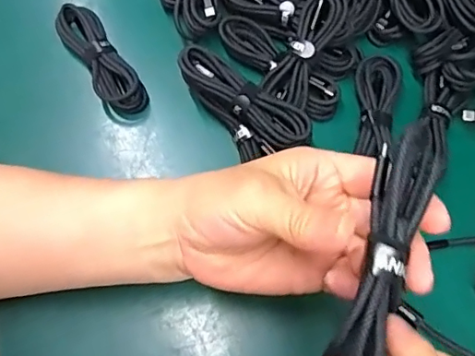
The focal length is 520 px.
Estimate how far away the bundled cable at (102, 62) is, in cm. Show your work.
Edge pixels: (64, 3), (139, 117)
Real span ≈ 10.9 cm
Span in pixels = √((139 − 64)² + (117 − 3)²) = 136 px
Distance from the camera = focal length × real span / span in pixels = 520 × 10.9 / 136 = 41.7 cm
